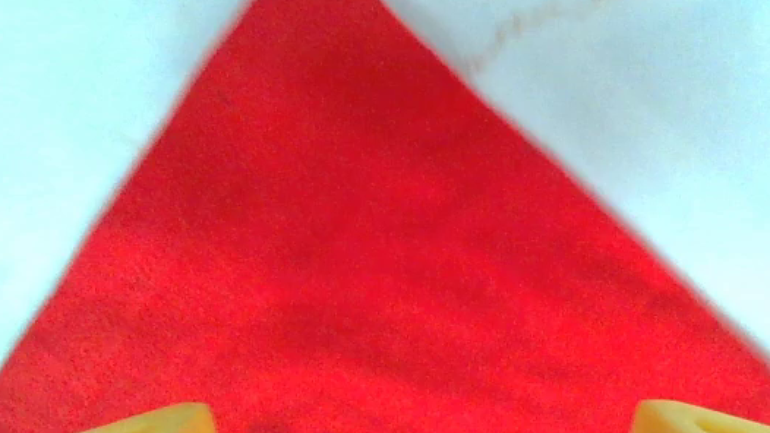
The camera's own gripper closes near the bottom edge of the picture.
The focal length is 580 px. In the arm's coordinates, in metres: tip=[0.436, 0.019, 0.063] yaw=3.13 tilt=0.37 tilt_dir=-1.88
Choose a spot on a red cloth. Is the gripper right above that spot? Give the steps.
Red cloth: pixel (420, 334)
Where the gripper would land: (402, 348)
Gap right in the picture ~ 0.005 m
Gap up in the picture ~ 0.003 m
Picture right, in the arm's axes = (cos(yaw), sin(yaw)) = (cos(3.13), sin(3.13)) = (-1.000, 0.012)
Picture up, in the arm's axes = (-sin(yaw), cos(yaw)) = (-0.012, -1.000)
Move = gap right * picture right + gap up * picture up = 0.005 * (-1.000, 0.012) + 0.003 * (-0.012, -1.000) = (-0.005, -0.003) m
New position = tip + move = (0.436, 0.019) + (-0.005, -0.003) = (0.431, 0.016) m
Length of the move = sqrt((-0.005)**2 + (-0.003)**2) = 0.006 m
Lined up (within 0.02 m)? 0.006 < 0.02, so yes
